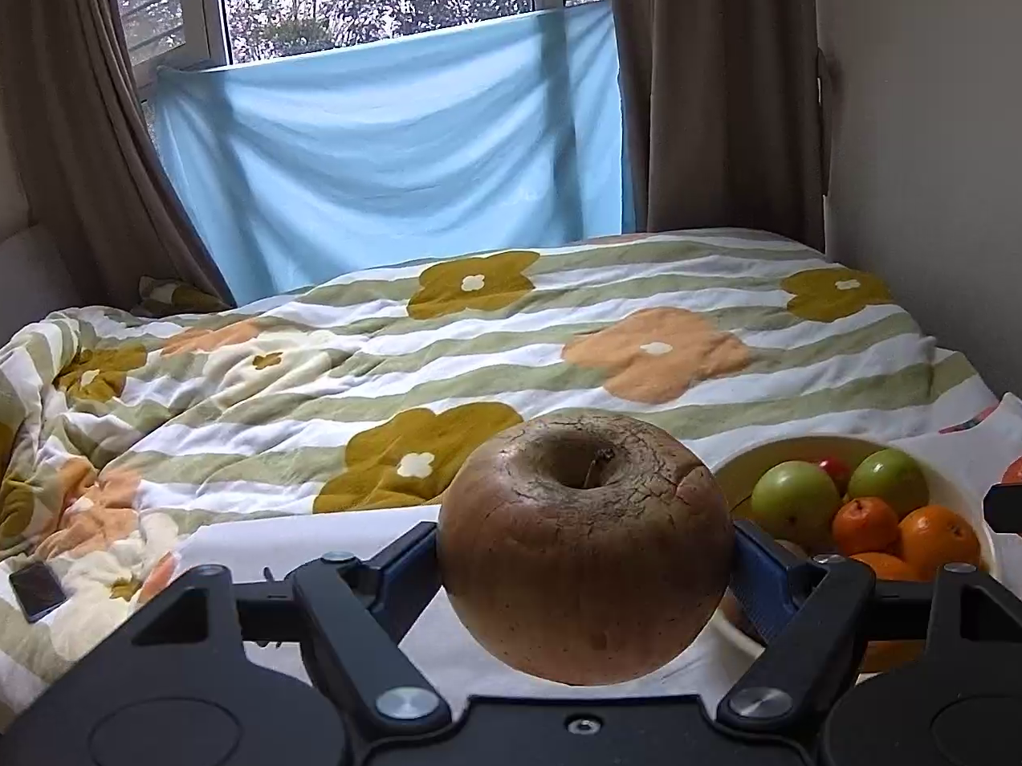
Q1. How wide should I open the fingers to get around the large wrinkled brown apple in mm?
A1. 65

